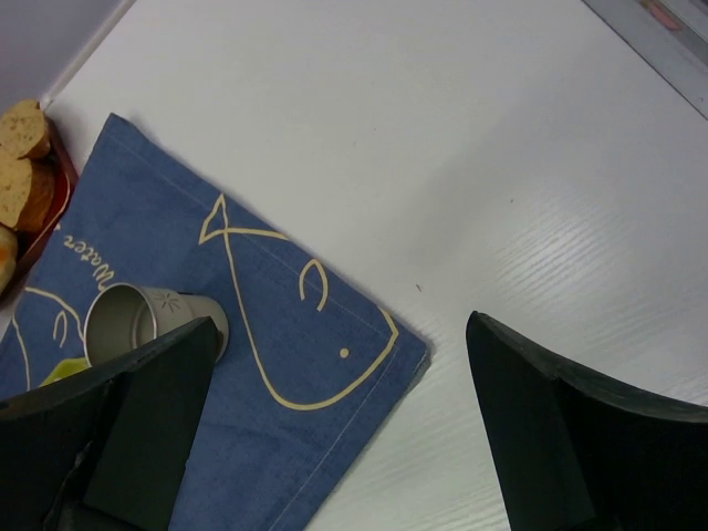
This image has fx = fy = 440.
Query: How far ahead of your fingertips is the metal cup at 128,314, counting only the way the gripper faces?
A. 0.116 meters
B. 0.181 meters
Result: A
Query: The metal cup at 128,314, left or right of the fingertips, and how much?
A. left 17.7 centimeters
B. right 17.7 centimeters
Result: A
